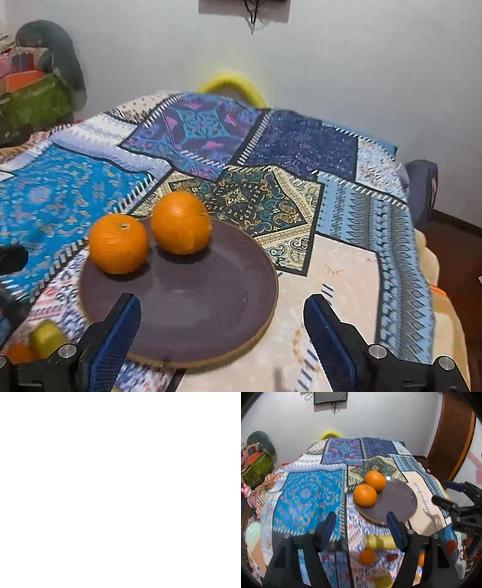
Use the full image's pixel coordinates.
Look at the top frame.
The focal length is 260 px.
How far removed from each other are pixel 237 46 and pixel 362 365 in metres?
1.30

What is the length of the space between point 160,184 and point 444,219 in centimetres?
182.8

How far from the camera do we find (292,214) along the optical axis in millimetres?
354

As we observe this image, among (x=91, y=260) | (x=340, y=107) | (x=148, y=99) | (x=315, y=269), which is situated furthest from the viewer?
(x=340, y=107)

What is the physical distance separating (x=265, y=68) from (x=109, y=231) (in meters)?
1.16

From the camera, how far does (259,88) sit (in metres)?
1.22

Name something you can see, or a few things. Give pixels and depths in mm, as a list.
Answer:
- dark round plate [211, 317]: 215 mm

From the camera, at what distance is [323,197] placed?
39.1 cm

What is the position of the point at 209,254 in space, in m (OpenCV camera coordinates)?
(-0.034, 0.063, 0.279)

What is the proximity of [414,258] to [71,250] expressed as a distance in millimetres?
462

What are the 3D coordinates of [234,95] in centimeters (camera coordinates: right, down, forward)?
(-2.3, -50.1, 123.5)

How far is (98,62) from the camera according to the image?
3.943ft

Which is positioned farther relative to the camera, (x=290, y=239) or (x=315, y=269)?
(x=290, y=239)

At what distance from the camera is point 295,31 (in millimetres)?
1019

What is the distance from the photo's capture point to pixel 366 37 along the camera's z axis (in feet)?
3.13

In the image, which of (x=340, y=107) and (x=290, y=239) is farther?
(x=340, y=107)

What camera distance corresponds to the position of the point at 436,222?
4.664ft

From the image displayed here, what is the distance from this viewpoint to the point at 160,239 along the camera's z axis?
0.26 meters
